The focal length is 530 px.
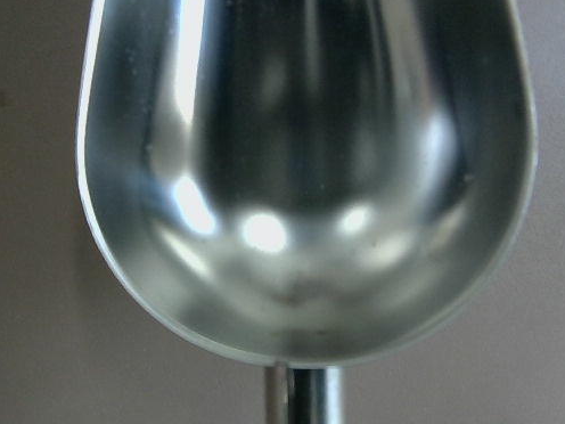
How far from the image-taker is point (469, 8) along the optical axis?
14.1 centimetres

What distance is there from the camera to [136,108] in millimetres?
127

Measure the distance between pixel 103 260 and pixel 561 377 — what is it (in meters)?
0.197

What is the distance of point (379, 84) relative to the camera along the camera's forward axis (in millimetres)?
135

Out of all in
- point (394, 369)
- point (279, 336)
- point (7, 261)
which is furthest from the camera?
point (394, 369)

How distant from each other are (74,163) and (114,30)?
5.9 cm

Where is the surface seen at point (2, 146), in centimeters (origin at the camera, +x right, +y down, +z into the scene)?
(-8.7, -2.0, 16.0)

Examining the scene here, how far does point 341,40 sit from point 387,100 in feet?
0.064

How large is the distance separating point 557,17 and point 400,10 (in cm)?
9.5

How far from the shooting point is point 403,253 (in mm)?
135

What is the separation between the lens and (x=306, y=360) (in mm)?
112

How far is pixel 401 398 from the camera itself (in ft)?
0.704

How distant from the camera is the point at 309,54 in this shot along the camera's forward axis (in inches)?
5.32

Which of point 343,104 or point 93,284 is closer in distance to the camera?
point 343,104

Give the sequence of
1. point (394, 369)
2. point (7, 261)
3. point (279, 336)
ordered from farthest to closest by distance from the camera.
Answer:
point (394, 369) → point (7, 261) → point (279, 336)

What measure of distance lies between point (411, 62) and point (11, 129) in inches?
4.69

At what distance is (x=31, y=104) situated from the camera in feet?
0.523

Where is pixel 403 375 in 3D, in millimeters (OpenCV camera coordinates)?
(48, 66, 213)

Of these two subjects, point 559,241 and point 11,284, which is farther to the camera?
point 559,241

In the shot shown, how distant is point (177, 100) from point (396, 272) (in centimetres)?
7.0

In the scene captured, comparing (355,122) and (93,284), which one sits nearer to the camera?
(355,122)

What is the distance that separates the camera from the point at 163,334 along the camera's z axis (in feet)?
0.606

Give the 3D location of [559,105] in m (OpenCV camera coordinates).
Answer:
(0.104, -0.040, 0.204)
